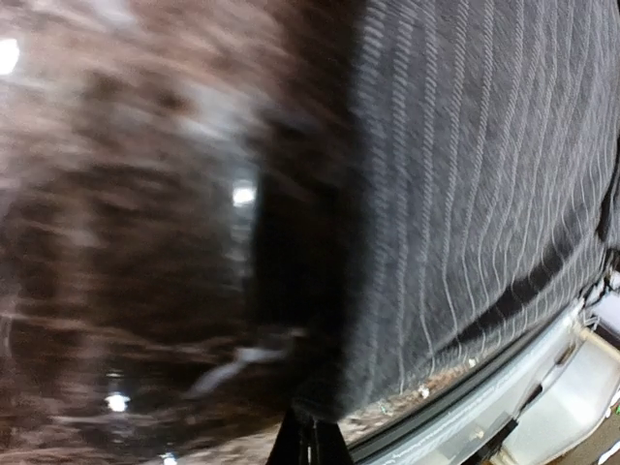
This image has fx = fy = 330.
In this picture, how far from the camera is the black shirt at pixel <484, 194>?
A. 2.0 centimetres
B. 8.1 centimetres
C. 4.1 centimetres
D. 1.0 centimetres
B
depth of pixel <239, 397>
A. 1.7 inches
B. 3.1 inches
B
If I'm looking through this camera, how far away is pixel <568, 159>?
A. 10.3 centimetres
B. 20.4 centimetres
A
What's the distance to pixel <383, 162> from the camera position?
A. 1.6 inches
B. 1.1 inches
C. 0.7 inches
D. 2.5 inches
D
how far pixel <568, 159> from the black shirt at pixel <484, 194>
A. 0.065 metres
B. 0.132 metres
A
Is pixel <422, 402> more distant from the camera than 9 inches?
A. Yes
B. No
B
